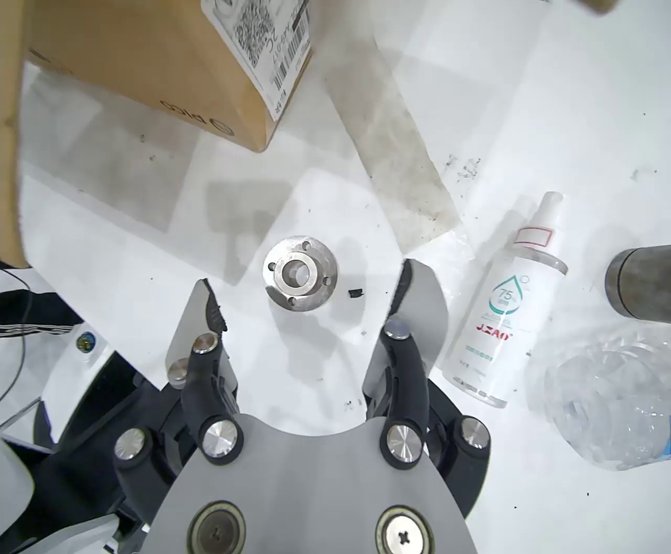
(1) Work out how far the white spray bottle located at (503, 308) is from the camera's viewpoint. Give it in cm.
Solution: 14.7
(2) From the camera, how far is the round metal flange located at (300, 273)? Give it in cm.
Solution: 18.7
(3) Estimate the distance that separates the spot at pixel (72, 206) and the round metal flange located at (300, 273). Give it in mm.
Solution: 209
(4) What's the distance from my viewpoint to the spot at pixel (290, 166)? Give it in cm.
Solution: 19.5
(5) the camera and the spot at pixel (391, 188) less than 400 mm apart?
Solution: Yes
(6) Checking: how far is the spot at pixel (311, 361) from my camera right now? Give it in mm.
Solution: 190
